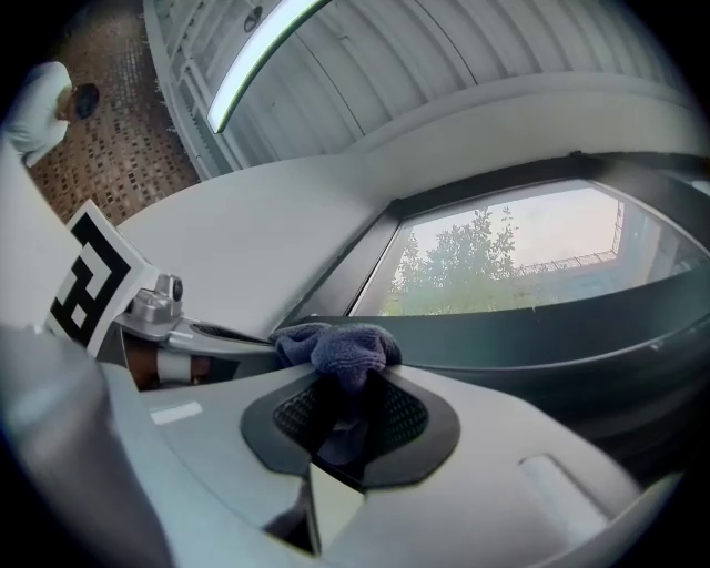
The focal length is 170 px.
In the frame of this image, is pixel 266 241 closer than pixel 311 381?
No

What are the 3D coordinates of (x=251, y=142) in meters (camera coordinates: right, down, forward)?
(-0.987, -1.296, 1.159)

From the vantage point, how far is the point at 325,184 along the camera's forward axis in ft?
1.436

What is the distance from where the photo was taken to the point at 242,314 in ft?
0.754

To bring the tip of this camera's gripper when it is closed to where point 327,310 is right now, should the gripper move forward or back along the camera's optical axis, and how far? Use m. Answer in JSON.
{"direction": "forward", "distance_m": 0.225}

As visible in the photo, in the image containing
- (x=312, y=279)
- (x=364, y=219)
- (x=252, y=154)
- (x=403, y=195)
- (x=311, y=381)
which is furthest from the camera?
(x=252, y=154)

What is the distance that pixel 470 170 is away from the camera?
0.586 metres

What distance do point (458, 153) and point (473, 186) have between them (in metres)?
0.162

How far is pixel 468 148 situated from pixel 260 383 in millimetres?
940

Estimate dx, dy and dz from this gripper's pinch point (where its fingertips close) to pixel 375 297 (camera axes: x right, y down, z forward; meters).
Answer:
(0.060, -0.005, 0.356)

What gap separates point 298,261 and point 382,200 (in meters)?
0.582

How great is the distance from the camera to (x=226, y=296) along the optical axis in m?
0.215

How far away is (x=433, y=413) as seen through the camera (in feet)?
0.164

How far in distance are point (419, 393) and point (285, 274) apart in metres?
0.297

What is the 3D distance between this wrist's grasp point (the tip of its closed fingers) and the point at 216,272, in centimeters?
23.2

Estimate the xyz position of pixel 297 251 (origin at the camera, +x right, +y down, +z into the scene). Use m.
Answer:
(-0.121, -0.061, 0.335)

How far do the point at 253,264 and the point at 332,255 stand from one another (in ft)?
0.655

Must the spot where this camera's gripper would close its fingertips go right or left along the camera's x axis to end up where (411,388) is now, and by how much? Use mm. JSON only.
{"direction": "right", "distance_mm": 32}

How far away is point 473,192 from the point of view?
620 millimetres

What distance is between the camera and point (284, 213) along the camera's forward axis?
319mm

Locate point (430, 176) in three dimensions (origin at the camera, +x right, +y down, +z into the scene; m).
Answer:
(0.351, -0.489, 0.684)

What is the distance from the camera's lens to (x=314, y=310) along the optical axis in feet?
1.000

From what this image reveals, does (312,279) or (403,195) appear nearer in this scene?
(312,279)

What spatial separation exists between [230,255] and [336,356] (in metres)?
0.250

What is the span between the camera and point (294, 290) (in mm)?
316

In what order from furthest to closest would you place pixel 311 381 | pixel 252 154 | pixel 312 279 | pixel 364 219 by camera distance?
1. pixel 252 154
2. pixel 364 219
3. pixel 312 279
4. pixel 311 381

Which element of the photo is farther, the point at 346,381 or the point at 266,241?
the point at 266,241
